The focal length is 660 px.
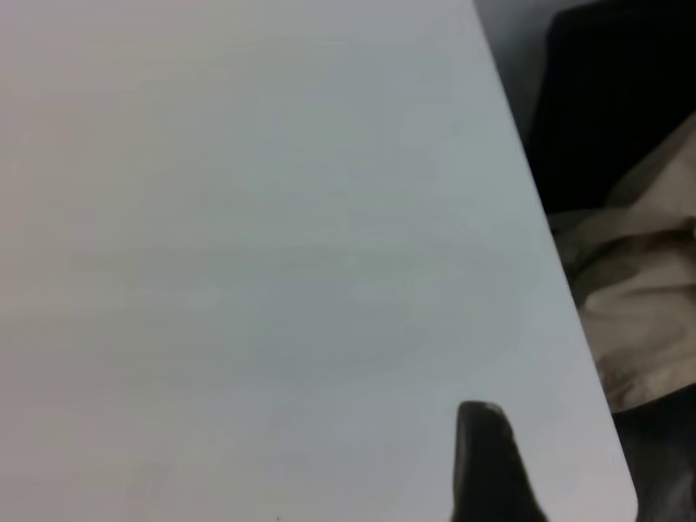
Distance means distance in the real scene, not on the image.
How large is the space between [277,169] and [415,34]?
224 millimetres

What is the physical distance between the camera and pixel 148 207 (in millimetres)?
526

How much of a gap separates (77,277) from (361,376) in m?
0.220

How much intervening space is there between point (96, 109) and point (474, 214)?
335 millimetres

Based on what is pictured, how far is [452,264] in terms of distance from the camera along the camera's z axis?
0.535 metres

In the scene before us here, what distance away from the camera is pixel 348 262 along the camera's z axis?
1.718 feet

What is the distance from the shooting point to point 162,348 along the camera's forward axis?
1.535 feet

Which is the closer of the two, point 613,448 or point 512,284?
point 613,448

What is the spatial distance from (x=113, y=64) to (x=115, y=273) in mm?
217

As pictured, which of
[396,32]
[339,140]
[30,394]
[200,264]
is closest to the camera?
[30,394]

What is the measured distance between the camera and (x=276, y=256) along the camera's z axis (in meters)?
0.518

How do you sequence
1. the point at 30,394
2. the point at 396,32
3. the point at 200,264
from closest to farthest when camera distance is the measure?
the point at 30,394 < the point at 200,264 < the point at 396,32

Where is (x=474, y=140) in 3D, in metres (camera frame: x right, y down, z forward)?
(0.121, -0.115, 0.605)

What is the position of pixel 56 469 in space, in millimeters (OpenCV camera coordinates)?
(-179, 127, 419)

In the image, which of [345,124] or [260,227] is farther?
[345,124]

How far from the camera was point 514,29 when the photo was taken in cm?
90.3

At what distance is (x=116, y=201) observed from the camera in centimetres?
52.5

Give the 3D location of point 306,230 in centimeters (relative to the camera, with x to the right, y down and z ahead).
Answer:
(-2.9, -3.0, 53.4)

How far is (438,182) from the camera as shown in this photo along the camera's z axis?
1.889 feet

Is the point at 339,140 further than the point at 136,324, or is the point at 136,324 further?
the point at 339,140

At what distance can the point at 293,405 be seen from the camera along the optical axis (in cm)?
45.9

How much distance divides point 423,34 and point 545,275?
28.5 centimetres

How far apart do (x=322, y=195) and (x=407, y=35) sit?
0.723ft
